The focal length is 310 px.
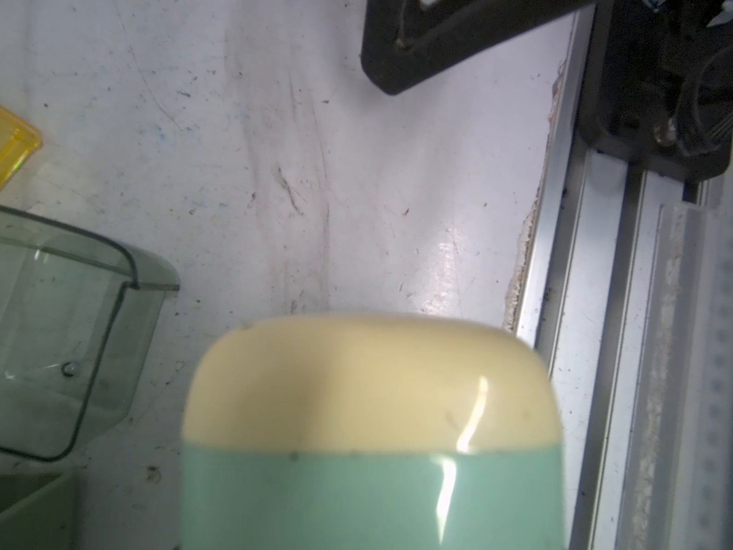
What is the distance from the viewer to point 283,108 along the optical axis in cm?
12.1

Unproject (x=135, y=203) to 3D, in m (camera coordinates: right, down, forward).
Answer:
(-0.083, -0.024, 0.108)

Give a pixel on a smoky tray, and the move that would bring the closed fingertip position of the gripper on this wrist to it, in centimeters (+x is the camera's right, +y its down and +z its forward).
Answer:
(18, 333), offset (-11.2, -3.3, 0.3)

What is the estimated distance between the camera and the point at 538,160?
0.139 m

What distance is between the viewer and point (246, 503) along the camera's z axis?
0.104 m

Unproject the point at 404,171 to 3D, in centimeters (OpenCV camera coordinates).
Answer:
(1.6, -4.0, 12.7)

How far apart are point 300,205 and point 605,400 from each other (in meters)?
0.146

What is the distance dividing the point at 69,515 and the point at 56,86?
0.135 metres

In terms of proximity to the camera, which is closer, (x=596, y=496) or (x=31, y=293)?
(x=31, y=293)

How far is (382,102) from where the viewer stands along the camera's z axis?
0.129 metres

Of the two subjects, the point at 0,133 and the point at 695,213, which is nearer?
the point at 0,133

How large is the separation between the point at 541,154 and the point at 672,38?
0.074 m

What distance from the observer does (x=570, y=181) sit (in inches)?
5.60

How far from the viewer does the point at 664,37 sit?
0.143m

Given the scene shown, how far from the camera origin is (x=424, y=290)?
0.124 meters

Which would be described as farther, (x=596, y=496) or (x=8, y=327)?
(x=596, y=496)

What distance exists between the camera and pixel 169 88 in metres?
0.115

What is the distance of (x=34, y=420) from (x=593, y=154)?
23.7cm
